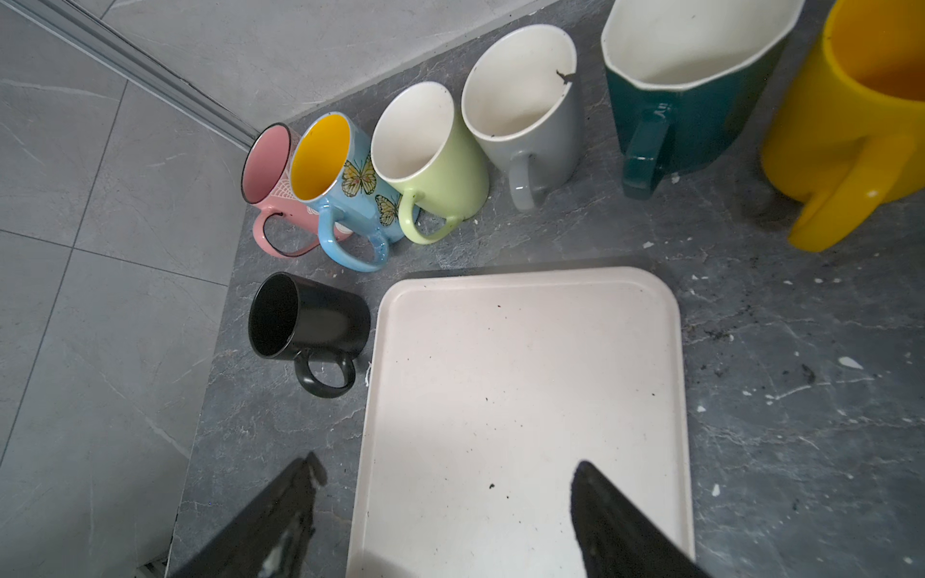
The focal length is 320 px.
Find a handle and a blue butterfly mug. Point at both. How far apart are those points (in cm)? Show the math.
Handle: pixel (316, 388), depth ~ 30.3 cm
Blue butterfly mug: pixel (338, 185), depth ~ 28.2 cm
Gap in the image plane ~ 17.3 cm
Depth gap = 30.3 - 28.2 = 2.1 cm
Distance = sqrt(gap in the image plane**2 + depth gap**2) = sqrt(17.3**2 + 2.1**2) = 17.4 cm
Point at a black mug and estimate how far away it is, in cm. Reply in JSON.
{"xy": [310, 320], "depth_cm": 30.5}
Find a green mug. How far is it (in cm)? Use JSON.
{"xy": [431, 163], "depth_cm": 24.4}
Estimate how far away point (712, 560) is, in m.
0.198
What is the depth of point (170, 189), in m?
0.565
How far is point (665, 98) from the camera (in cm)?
16.7
